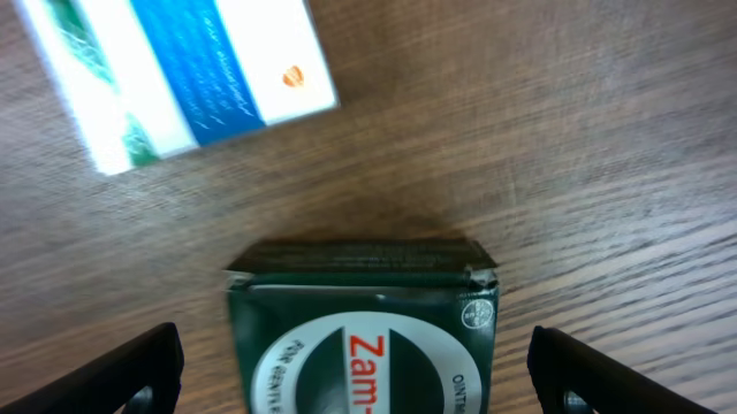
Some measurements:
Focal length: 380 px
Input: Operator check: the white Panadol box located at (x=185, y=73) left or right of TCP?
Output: left
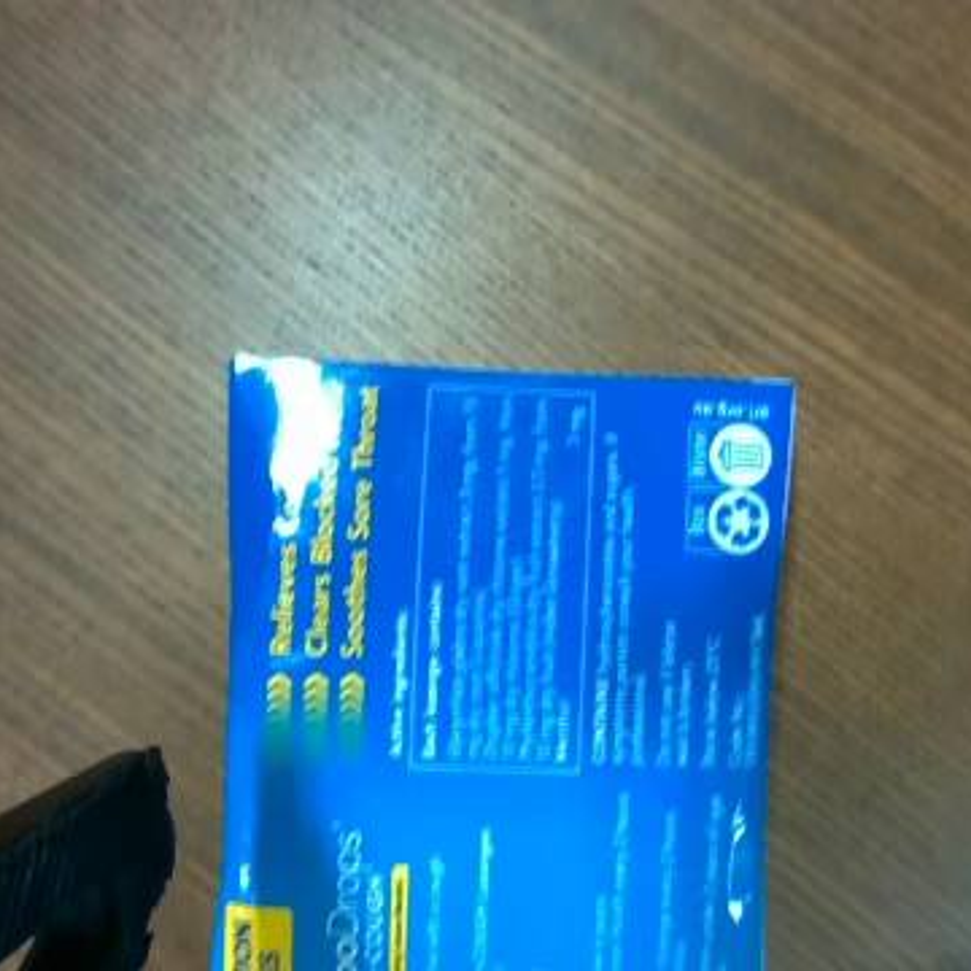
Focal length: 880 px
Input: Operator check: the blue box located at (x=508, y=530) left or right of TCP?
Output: left
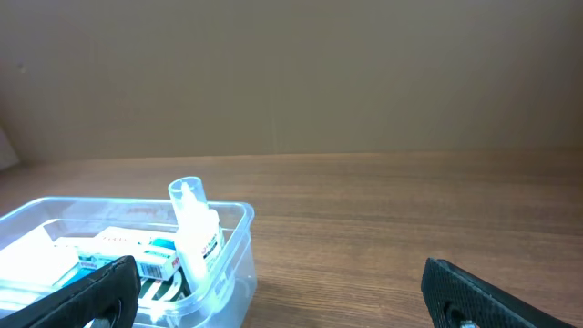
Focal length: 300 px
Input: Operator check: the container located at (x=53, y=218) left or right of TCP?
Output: left
